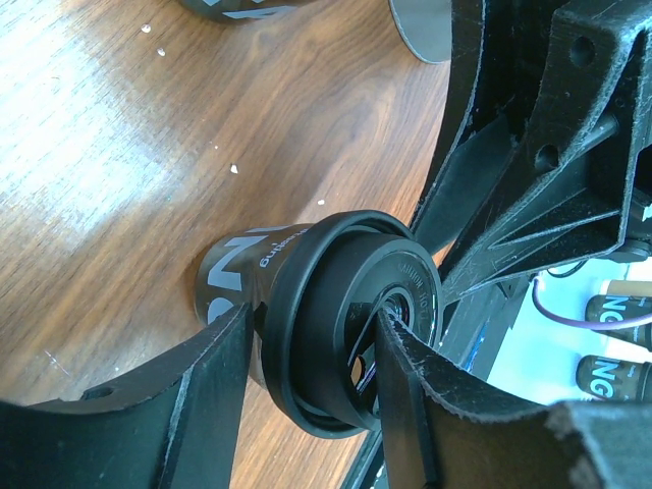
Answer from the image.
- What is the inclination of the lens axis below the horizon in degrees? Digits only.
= 48
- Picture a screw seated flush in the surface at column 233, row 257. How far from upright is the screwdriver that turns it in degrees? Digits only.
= 82
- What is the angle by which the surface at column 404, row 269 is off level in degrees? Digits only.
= 9
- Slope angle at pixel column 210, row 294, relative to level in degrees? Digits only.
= 88
